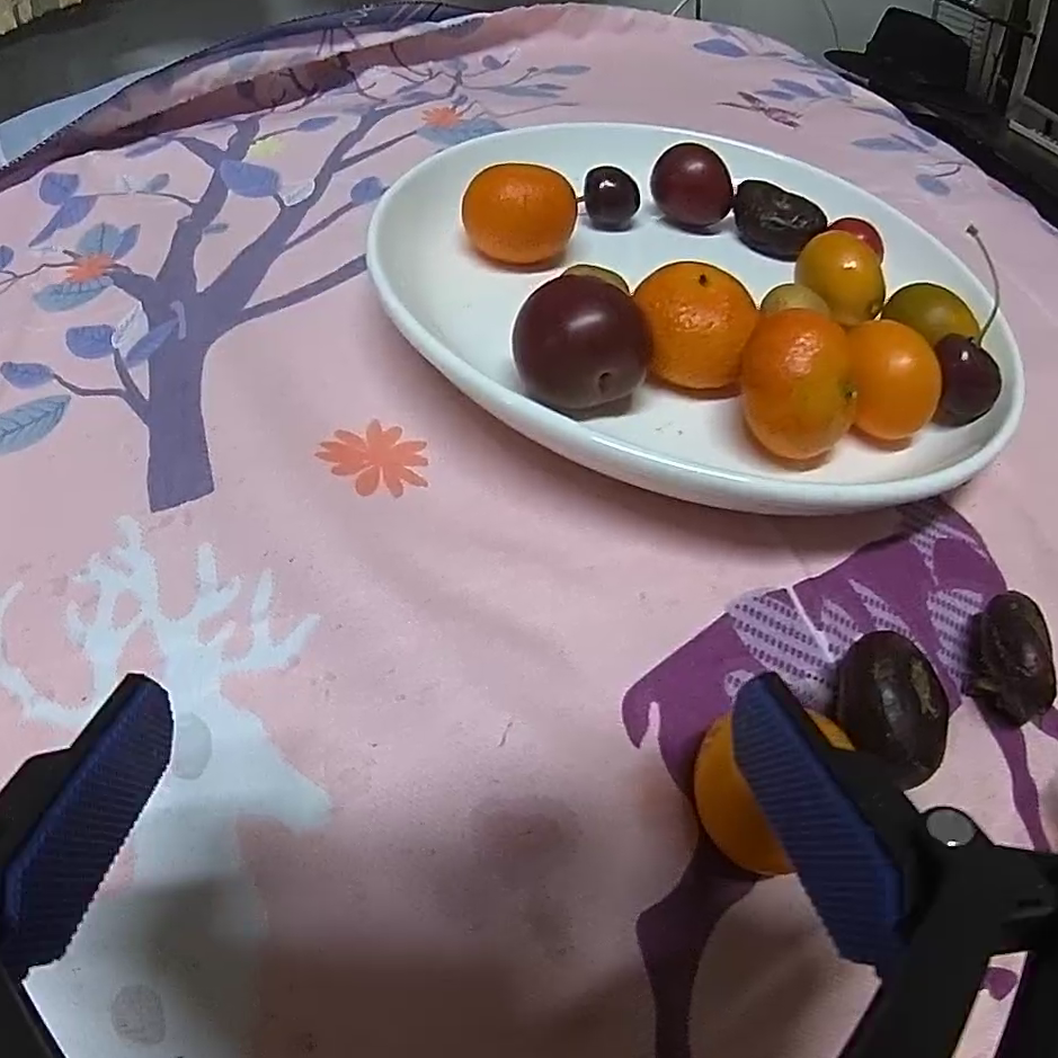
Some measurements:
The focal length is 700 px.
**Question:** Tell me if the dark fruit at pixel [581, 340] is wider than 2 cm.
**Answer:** Yep.

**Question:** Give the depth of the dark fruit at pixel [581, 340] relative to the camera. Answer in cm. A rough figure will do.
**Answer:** 19 cm.

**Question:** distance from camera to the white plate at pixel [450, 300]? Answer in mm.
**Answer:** 248 mm.

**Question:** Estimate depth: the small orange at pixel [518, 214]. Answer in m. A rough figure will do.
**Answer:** 0.25 m.

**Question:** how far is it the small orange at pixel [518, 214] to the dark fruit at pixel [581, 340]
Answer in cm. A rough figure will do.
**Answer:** 9 cm.

